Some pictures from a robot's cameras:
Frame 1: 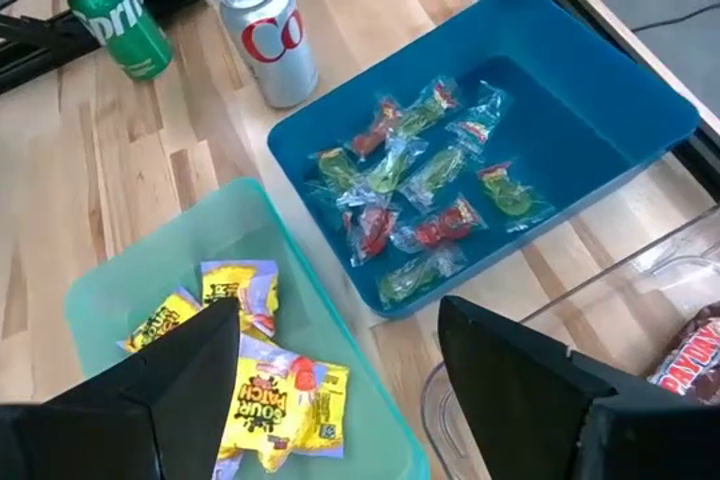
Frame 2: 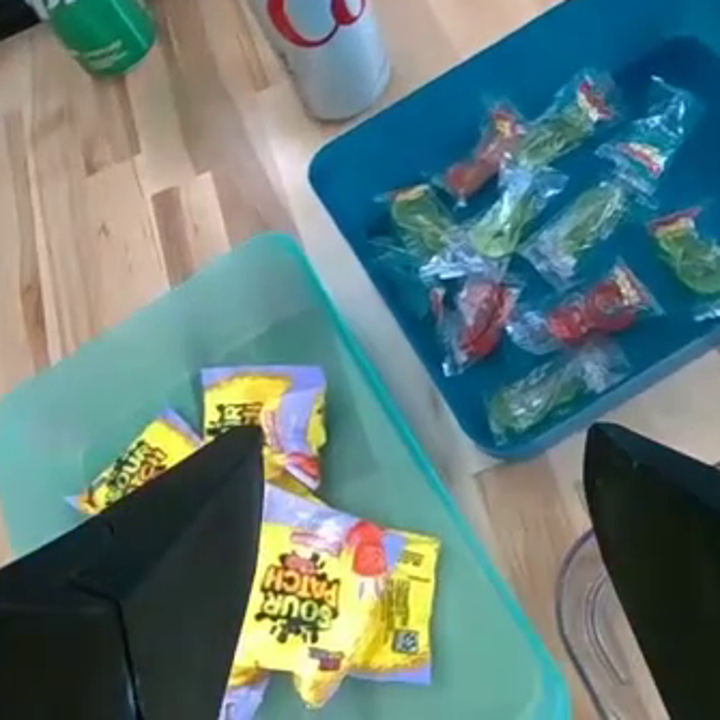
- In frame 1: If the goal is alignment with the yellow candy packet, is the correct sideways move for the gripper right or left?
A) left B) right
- A
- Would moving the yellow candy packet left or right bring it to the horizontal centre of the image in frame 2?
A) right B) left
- A
